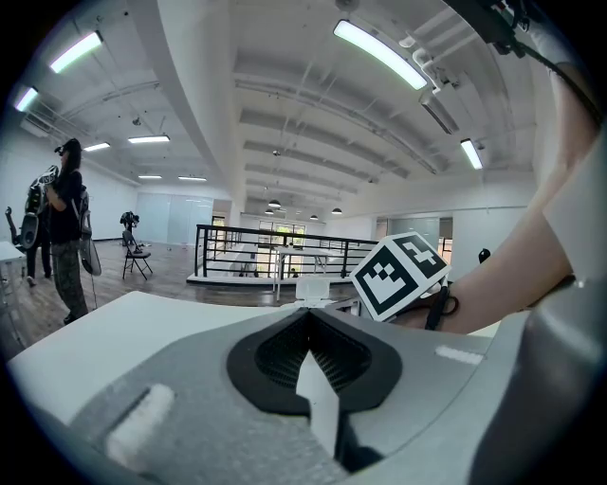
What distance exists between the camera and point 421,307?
120 millimetres

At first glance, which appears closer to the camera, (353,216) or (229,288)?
(229,288)

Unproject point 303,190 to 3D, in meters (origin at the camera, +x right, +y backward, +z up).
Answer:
(-0.080, -5.714, 2.010)

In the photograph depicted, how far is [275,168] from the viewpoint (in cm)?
508.0

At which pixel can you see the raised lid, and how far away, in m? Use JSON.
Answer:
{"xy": [312, 288], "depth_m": 0.326}

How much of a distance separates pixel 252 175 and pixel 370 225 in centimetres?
500.4

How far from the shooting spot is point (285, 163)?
4721 mm

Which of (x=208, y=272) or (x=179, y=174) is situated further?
(x=179, y=174)

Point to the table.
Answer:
[142,312]

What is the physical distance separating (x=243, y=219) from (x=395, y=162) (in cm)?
569.1

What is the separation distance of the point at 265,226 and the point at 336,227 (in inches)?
117.60

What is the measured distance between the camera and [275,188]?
5548mm

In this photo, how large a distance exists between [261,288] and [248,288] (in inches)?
8.99

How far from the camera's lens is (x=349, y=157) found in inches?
159.21

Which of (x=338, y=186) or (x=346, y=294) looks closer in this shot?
(x=346, y=294)

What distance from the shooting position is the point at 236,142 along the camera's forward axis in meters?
3.073

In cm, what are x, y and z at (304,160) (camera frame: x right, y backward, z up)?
(-0.1, -427.1, 255.2)

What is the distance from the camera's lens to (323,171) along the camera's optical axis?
16.825ft

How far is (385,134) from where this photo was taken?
7.512 ft
